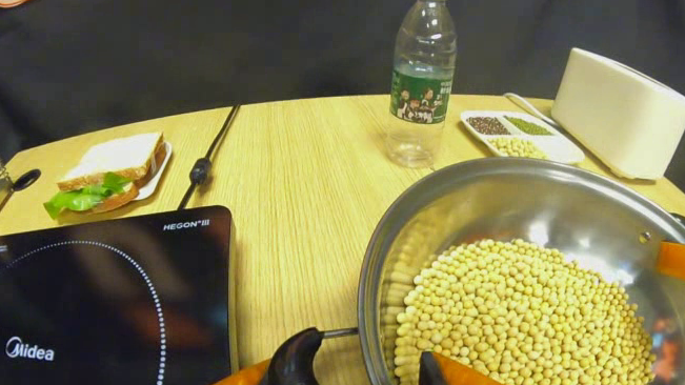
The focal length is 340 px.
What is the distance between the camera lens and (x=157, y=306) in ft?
0.53

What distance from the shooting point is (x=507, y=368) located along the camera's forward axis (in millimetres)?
147

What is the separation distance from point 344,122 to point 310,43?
165mm

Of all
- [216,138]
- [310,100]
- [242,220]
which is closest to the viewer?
[242,220]

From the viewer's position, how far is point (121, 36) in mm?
434

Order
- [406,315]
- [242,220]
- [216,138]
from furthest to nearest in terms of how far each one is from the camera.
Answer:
[216,138]
[242,220]
[406,315]

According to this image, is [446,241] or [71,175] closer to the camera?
[446,241]

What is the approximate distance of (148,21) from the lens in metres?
0.43

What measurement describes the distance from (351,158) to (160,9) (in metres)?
0.44

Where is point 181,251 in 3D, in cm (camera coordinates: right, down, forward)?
(-10.5, 4.2, 19.8)

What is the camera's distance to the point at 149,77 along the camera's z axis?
19.45 inches

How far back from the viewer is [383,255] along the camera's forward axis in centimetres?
16.7

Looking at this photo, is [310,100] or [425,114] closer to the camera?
[425,114]

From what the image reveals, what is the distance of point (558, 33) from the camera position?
1.438ft

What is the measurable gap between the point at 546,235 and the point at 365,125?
295mm

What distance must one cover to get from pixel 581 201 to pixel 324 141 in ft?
0.98

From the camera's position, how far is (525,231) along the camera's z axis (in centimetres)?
23.7

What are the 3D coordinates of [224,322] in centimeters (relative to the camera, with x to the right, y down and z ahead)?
(-6.2, 7.6, 15.6)

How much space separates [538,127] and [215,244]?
467 mm

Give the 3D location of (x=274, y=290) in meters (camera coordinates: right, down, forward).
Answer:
(-0.049, 0.079, 0.228)

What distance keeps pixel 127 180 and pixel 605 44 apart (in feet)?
2.61

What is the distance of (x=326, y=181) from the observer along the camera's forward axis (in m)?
0.34

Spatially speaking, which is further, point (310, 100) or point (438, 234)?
point (310, 100)
